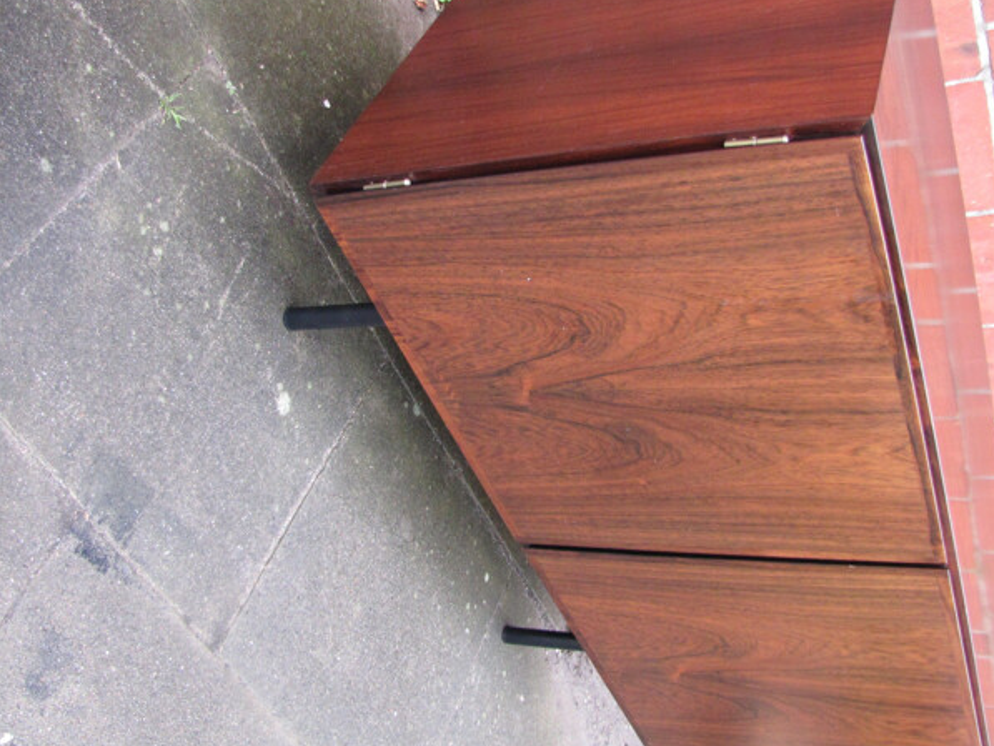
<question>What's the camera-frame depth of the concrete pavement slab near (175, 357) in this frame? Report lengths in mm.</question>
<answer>1778 mm</answer>
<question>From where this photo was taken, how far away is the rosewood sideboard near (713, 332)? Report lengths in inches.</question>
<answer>61.0 in</answer>
